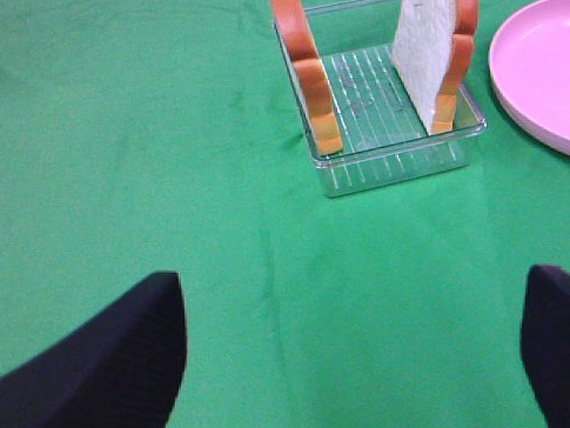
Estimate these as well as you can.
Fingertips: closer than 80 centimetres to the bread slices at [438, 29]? Yes
